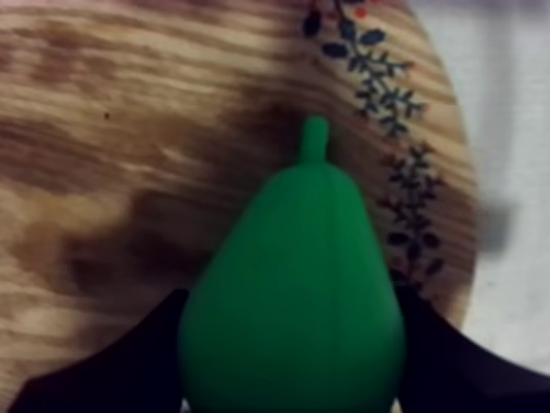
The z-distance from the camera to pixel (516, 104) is 13 cm.
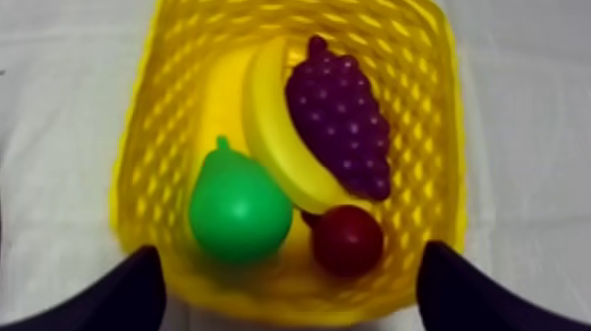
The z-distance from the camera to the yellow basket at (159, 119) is 25 cm.
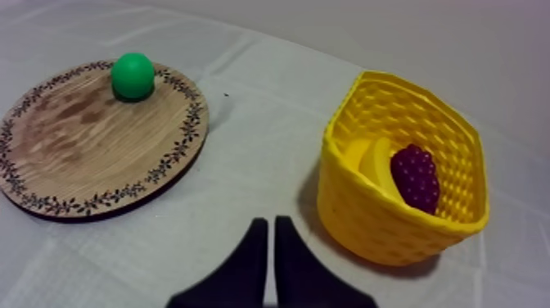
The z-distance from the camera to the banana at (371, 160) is 39 cm.
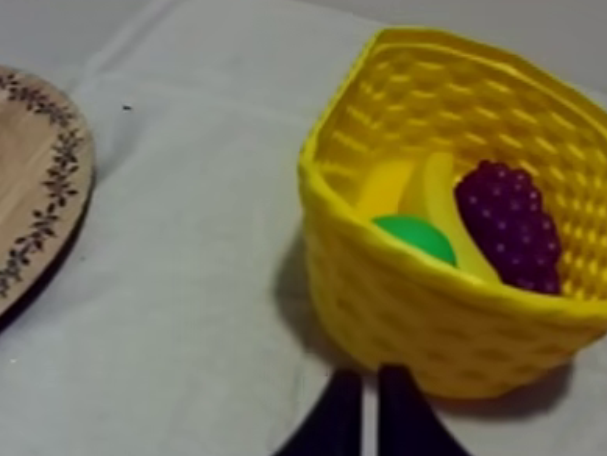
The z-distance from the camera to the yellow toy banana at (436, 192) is 38 cm.
